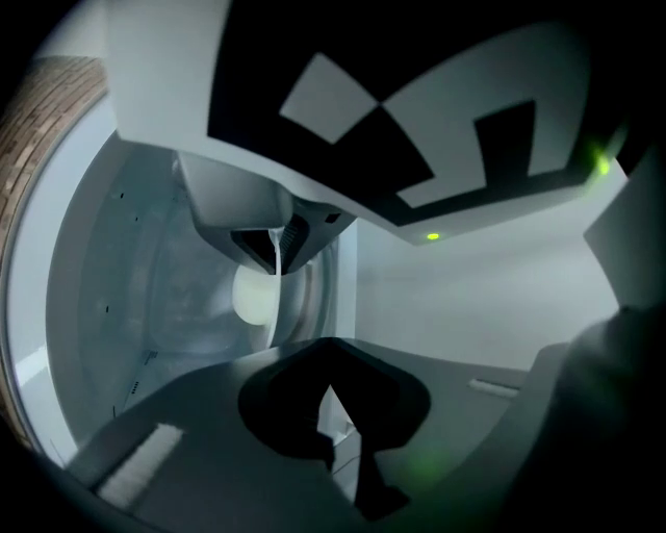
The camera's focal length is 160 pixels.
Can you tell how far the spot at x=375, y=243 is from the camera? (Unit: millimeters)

168 millimeters

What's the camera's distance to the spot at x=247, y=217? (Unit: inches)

2.4 inches

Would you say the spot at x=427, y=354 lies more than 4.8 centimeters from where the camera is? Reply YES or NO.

YES

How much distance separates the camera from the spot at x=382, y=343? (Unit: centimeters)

13.8 centimeters

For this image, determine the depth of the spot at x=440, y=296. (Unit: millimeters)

114 millimeters

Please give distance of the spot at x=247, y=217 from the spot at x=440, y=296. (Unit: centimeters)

14.4 centimeters

